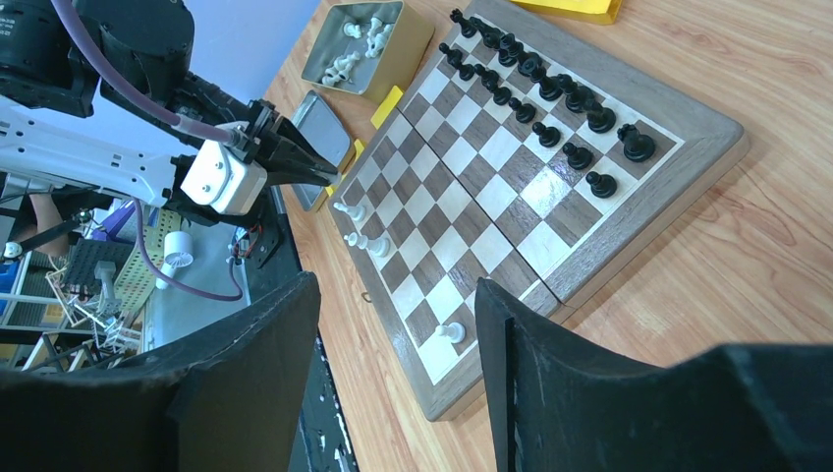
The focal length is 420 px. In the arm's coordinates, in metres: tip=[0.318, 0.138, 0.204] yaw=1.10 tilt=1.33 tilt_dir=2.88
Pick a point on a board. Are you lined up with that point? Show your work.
Board: pixel (484, 208)
Where the gripper would land if lowered vertically: (591, 338)
Gap right in the image ≈ -0.062 m
Gap up in the image ≈ 0.106 m
Image right, in the arm's axes = (cos(yaw), sin(yaw)) = (cos(1.10), sin(1.10)) = (0.454, 0.891)
Image up, in the arm's axes = (-sin(yaw), cos(yaw)) = (-0.891, 0.454)
Move = gap right × image right + gap up × image up = -0.062 × (0.454, 0.891) + 0.106 × (-0.891, 0.454) = (-0.123, -0.007) m
Goal = tip + move = (0.318, 0.138) + (-0.123, -0.007) = (0.195, 0.131) m
Distance to move = √((-0.123)² + (-0.007)²) = 0.123 m
Lined up (within 0.02 m)? 0.123 ≥ 0.02, so no
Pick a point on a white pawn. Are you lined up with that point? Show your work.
White pawn: pixel (452, 331)
Where the gripper would land if lowered vertically: (591, 338)
Gap right in the image ≈ -0.095 m
Gap up in the image ≈ 0.011 m
Image right, in the arm's axes = (cos(yaw), sin(yaw)) = (cos(1.10), sin(1.10)) = (0.454, 0.891)
Image up, in the arm's axes = (-sin(yaw), cos(yaw)) = (-0.891, 0.454)
Move = gap right × image right + gap up × image up = -0.095 × (0.454, 0.891) + 0.011 × (-0.891, 0.454) = (-0.053, -0.080) m
Goal = tip + move = (0.318, 0.138) + (-0.053, -0.080) = (0.265, 0.058) m
Distance to move = √((-0.053)² + (-0.080)²) = 0.096 m
Lined up (within 0.02 m)? 0.096 ≥ 0.02, so no
